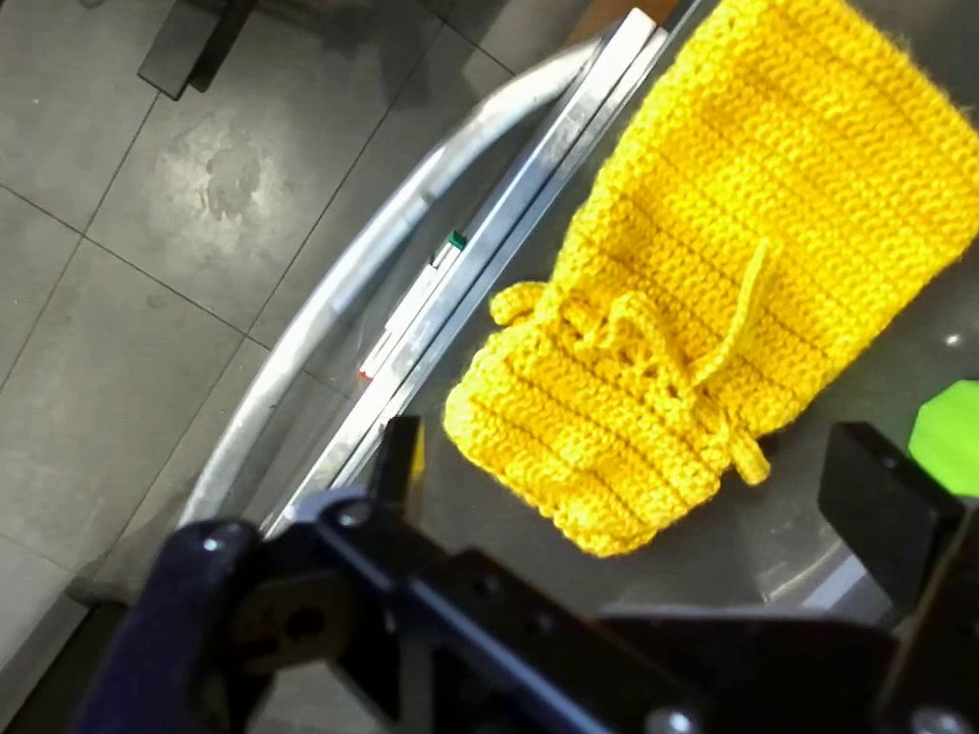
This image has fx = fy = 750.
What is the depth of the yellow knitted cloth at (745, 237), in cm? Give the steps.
True size ~ 27.4 cm
Opposite edges: (520, 495), (905, 57)
Size in the image = sqrt((905 - 520)**2 + (495 - 57)**2) = 583 px
Depth = focal length * true size / size in the image = 750 * 27.4 / 583 = 35.2 cm
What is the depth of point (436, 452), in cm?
41.4
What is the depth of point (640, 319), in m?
0.352
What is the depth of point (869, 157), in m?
0.343
